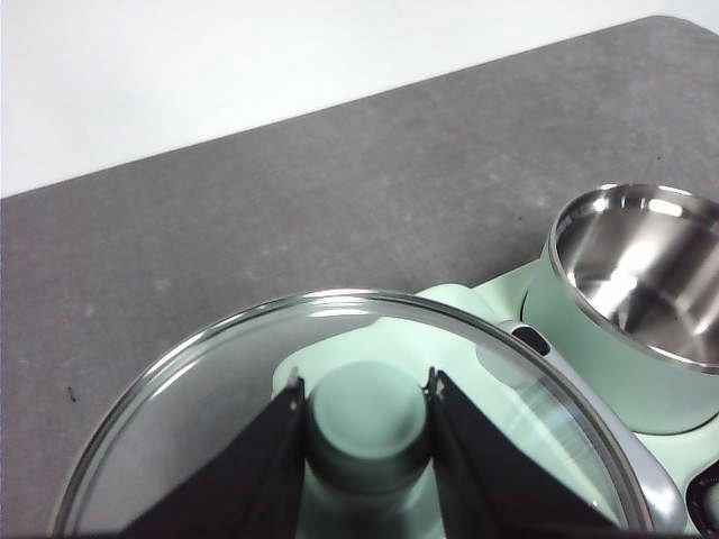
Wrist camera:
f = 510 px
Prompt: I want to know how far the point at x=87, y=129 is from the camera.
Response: 0.549 metres

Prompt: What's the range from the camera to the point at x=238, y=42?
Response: 0.566 metres

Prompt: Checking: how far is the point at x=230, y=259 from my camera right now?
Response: 0.507 metres

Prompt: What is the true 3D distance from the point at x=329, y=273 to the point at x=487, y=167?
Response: 0.248 metres

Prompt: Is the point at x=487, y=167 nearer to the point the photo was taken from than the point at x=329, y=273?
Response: No

